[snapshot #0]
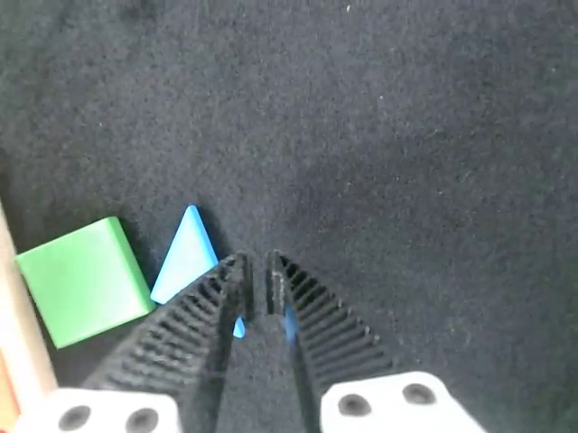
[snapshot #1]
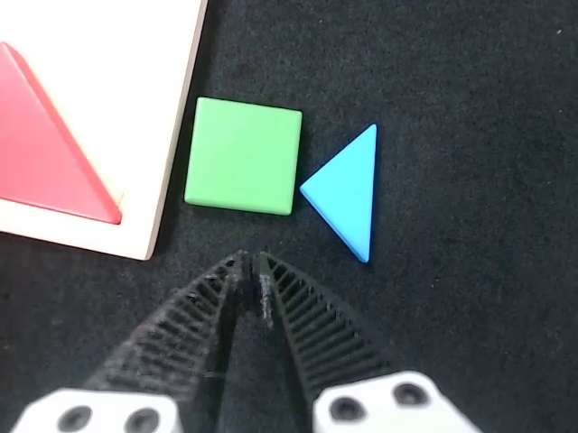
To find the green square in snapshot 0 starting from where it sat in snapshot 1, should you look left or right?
Left

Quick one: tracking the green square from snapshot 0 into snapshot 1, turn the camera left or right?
Right

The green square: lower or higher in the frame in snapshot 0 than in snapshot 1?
Lower

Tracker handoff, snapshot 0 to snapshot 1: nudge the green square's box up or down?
Up

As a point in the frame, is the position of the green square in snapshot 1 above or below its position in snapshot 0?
Above

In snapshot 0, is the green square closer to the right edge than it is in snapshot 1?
No

